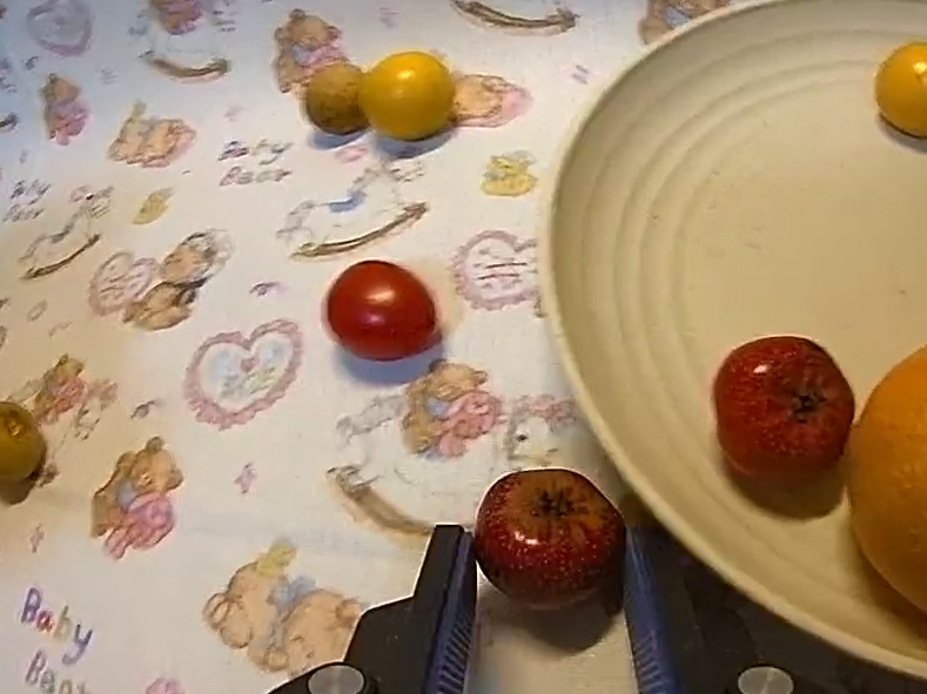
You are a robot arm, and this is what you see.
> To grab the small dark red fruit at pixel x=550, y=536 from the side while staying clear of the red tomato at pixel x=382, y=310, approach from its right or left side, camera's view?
right
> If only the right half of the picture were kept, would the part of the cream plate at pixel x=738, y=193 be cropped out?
no
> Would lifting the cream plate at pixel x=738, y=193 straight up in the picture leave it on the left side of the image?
no
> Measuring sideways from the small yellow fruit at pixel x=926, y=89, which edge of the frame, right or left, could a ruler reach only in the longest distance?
left
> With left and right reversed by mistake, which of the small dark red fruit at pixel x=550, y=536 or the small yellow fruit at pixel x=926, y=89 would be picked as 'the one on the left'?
the small yellow fruit
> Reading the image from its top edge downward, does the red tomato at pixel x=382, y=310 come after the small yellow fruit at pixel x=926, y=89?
yes
